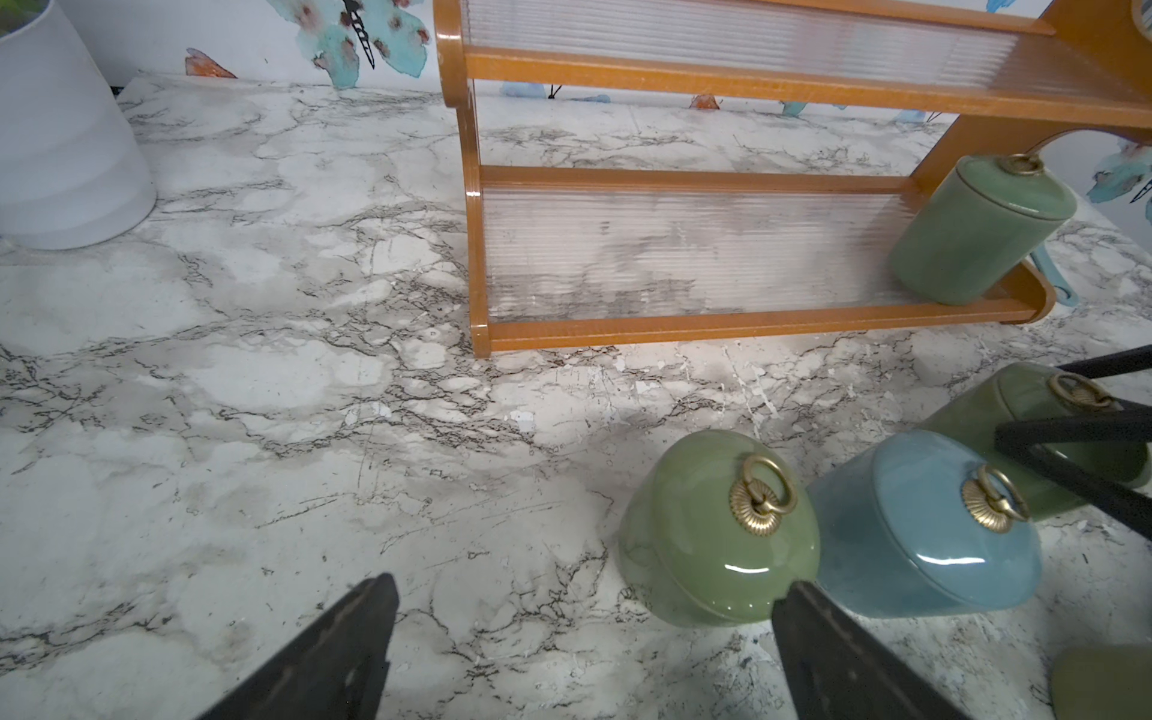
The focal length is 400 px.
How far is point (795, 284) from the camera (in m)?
0.363
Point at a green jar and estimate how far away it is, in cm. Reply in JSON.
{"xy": [998, 206], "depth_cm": 28.4}
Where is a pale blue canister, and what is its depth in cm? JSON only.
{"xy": [930, 541], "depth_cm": 17.2}
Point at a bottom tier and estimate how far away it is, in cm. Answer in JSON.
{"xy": [621, 256], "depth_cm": 35.2}
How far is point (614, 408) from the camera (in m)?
0.276
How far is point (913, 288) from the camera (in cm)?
34.8
